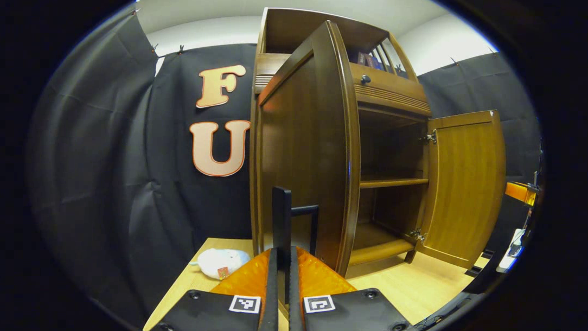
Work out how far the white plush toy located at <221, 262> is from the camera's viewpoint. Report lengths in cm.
I'd estimate 43.4 centimetres.

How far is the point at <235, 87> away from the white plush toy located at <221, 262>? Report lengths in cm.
My estimate is 91.7 centimetres.

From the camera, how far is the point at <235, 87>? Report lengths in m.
Maybe 0.812 metres.

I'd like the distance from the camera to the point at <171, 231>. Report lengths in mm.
Approximately 705 millimetres.

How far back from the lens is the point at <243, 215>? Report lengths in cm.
86.7 centimetres or so.

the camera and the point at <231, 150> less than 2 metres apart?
Yes.

